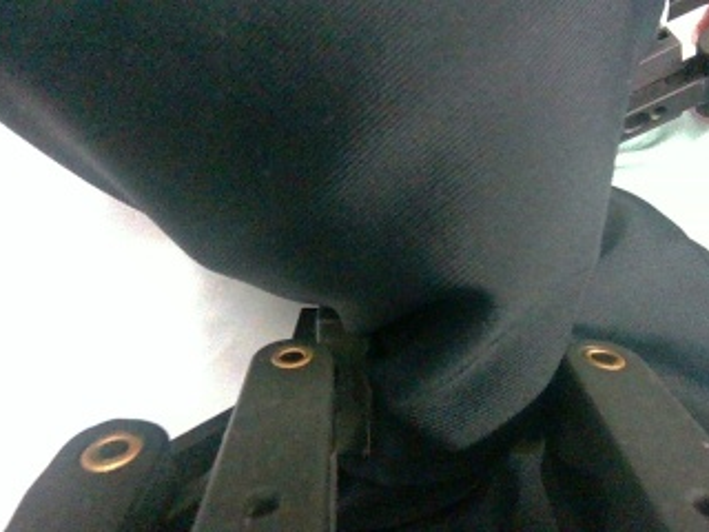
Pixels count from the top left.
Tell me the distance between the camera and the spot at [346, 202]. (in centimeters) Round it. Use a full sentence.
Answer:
The spot at [346, 202] appears at a camera distance of 6 cm.
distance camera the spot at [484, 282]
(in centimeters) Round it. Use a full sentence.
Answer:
The camera depth at the spot at [484, 282] is 6 cm.
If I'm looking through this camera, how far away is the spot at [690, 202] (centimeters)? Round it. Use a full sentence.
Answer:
The z-distance from the camera to the spot at [690, 202] is 16 cm.
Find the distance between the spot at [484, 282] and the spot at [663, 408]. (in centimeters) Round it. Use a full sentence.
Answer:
The segment joining the spot at [484, 282] and the spot at [663, 408] has a length of 3 cm.
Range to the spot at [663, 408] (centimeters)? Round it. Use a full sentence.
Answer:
Relative to the camera, the spot at [663, 408] sits at a depth of 6 cm.
